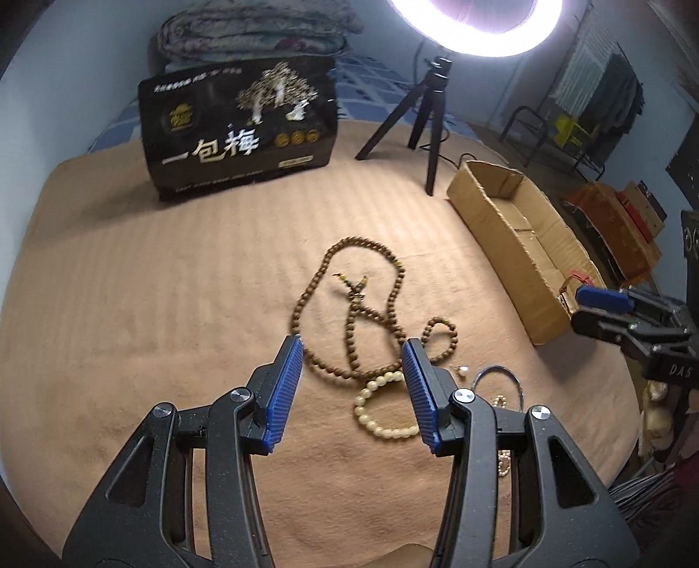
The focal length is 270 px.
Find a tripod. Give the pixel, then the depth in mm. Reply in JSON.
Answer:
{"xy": [428, 101], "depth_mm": 328}

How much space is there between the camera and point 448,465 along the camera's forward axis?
0.17 metres

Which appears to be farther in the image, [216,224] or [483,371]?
[216,224]

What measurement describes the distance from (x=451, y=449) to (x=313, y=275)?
0.674 feet

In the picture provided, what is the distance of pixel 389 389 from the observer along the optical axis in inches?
8.01

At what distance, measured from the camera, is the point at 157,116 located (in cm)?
18.8

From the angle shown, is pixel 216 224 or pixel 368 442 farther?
pixel 216 224

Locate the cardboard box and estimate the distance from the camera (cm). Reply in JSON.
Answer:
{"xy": [494, 219], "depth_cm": 28.1}

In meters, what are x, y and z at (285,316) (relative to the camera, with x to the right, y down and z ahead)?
(-0.055, 0.035, 0.221)

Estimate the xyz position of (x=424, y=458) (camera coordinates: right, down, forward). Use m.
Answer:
(0.060, 0.146, 0.175)

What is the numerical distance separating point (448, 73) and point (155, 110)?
36.4 centimetres

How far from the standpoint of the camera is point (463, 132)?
616 millimetres

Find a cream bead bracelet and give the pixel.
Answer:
(385, 411)

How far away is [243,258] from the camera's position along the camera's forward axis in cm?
24.4

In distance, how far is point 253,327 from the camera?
20.9cm

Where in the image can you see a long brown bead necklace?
[355,301]

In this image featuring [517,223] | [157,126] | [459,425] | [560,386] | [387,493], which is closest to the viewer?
[459,425]

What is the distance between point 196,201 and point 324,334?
21.6 cm

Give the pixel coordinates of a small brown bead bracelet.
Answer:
(441, 341)

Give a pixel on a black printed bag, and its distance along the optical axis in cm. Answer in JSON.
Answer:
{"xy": [240, 127], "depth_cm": 25.1}

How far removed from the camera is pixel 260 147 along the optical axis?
0.899 ft

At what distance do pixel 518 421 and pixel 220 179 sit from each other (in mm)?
337

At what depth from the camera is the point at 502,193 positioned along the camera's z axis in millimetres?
404
